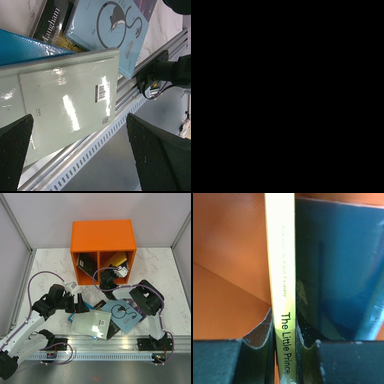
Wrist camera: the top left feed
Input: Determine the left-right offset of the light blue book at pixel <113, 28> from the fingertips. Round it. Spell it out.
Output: right seven centimetres
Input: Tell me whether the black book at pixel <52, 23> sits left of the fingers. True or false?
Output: true
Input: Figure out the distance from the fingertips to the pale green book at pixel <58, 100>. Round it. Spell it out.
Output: eight centimetres
